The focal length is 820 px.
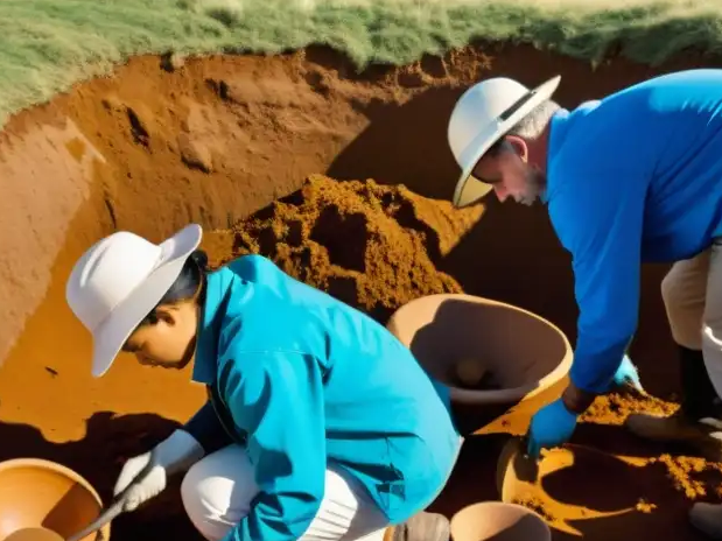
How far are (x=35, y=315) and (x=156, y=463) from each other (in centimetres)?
185

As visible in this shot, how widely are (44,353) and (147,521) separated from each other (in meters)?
1.32

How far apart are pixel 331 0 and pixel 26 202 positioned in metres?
3.54

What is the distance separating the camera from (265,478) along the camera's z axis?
2.38 metres

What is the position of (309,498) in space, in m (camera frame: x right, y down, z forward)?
(-0.15, 0.66, 2.39)

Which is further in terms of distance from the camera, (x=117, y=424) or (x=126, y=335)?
(x=117, y=424)

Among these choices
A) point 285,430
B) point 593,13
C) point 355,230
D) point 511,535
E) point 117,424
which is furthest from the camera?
point 593,13

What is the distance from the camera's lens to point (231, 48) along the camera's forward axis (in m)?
6.49

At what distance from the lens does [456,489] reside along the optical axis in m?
3.93

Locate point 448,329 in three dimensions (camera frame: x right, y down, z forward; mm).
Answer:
(506, 339, 4677)

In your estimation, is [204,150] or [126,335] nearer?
[126,335]

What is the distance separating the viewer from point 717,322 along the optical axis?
2.81 meters

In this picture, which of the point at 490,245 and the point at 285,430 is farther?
the point at 490,245

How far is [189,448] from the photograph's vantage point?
10.4 ft

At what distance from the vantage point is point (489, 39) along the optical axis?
6.49 metres

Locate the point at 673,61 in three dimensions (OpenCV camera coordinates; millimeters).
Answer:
(2284, -1530, 5832)

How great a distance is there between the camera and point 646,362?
500cm

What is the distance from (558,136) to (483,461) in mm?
1975

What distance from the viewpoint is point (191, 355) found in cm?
261

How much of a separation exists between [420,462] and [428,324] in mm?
1962

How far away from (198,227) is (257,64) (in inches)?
164

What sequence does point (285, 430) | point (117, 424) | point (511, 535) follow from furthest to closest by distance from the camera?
1. point (117, 424)
2. point (511, 535)
3. point (285, 430)

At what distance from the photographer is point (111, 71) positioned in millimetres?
6099
